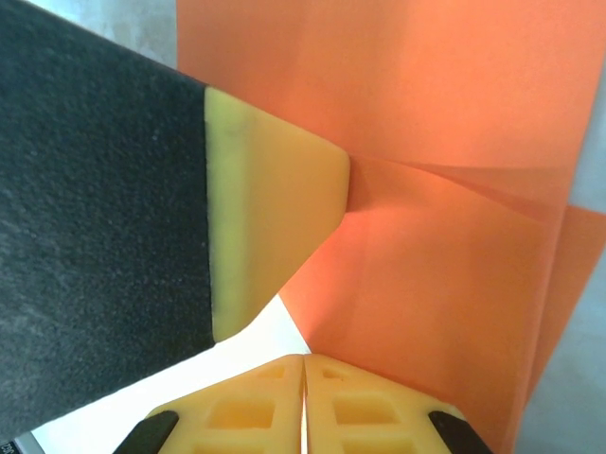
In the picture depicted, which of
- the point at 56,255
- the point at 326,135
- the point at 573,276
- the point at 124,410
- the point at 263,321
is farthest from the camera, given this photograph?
the point at 124,410

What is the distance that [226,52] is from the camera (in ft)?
0.310

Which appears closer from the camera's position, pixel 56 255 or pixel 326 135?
pixel 56 255

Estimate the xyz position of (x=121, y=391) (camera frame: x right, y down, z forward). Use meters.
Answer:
(-0.082, 0.073, 0.167)

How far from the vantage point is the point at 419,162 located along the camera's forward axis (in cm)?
7.1

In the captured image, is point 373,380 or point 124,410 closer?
point 373,380

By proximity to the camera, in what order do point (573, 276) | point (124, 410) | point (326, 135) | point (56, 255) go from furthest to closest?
1. point (124, 410)
2. point (326, 135)
3. point (573, 276)
4. point (56, 255)

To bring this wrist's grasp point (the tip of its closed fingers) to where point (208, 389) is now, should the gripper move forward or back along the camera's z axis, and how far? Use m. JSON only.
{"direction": "back", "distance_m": 0.021}

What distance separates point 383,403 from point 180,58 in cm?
10.2

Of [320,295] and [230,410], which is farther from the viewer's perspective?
[320,295]

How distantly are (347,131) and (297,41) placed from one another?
24 millimetres

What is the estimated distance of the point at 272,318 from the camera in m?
0.103

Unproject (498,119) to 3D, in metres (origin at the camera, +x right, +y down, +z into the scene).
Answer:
(0.033, -0.019, 0.062)

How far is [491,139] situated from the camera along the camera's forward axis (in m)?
0.063

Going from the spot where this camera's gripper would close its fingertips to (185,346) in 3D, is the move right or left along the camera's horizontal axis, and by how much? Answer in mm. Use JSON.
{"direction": "left", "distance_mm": 16}

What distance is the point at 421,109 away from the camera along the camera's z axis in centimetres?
6.9

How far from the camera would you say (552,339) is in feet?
0.208

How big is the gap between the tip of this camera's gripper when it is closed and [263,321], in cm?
1.9

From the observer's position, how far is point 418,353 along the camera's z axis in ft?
0.254

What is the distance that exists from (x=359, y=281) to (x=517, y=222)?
34 millimetres

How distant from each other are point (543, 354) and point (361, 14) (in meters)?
0.072

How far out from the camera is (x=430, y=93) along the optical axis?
6.8 centimetres

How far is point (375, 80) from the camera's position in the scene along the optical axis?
0.240ft

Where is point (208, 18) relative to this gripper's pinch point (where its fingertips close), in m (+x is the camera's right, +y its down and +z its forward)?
(-0.025, -0.091, 0.003)

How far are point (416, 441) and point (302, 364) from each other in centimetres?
3.2

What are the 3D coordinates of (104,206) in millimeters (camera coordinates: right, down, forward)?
(-20, -3, 38)
